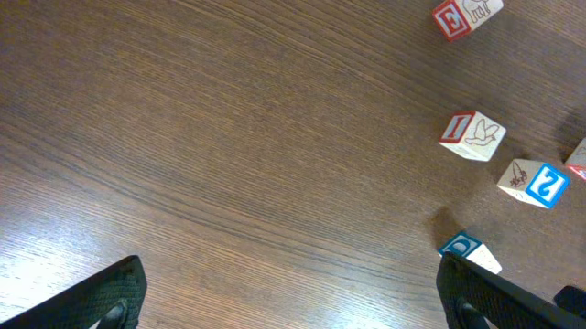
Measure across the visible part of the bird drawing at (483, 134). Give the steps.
Real span ≈ 2.0 cm
Edges: (476, 144), (492, 124)
Span in pixels = √((492 - 476)² + (144 - 124)²) = 26 px
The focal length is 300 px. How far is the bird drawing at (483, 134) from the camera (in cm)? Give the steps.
Depth = focal length · real span / span in pixels = 300 · 2.0 / 26 = 23.1 cm
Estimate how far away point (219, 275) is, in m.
0.260
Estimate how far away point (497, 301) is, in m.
0.069
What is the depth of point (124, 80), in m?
0.234
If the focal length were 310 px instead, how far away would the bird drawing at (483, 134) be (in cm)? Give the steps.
Depth = focal length · real span / span in pixels = 310 · 2.0 / 26 = 23.8 cm
